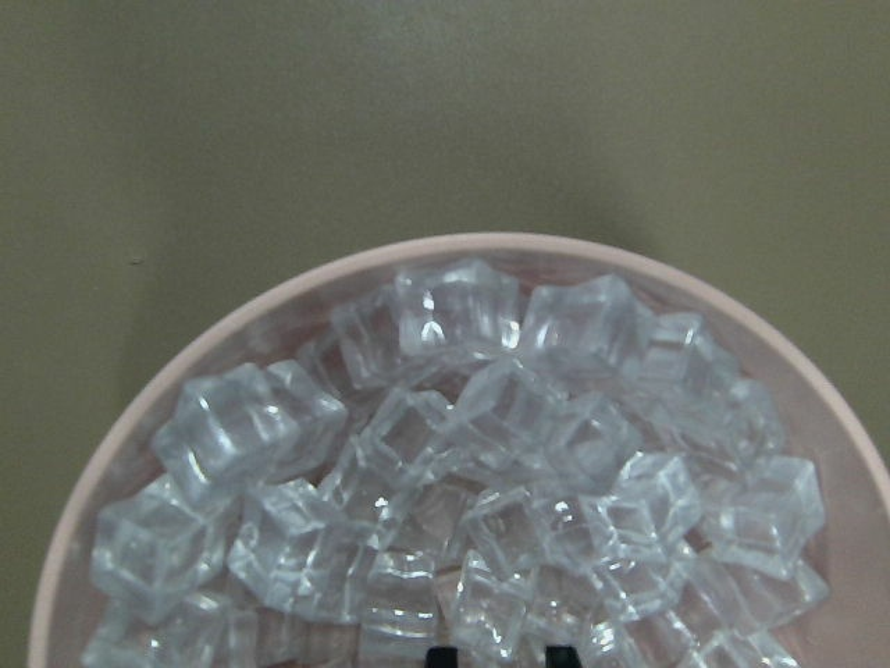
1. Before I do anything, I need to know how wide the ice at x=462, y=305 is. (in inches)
It measures about 1.1 inches.
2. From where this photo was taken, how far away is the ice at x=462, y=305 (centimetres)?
That's 15.2 centimetres.
